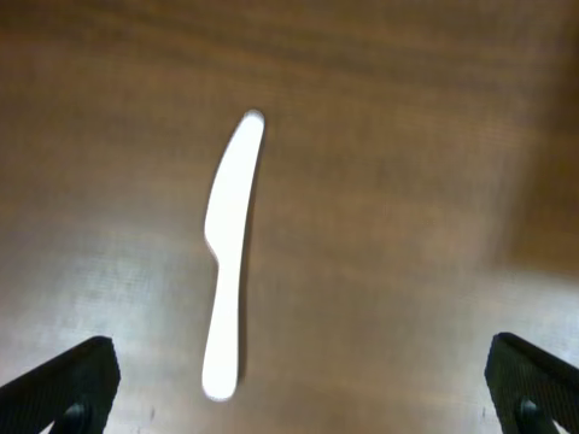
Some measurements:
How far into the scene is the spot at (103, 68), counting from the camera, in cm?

20.2

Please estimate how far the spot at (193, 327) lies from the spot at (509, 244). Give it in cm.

18.5

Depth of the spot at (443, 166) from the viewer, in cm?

19.0

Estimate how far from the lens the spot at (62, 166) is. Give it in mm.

221

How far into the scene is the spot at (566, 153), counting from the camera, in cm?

18.0

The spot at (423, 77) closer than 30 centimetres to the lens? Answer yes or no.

yes

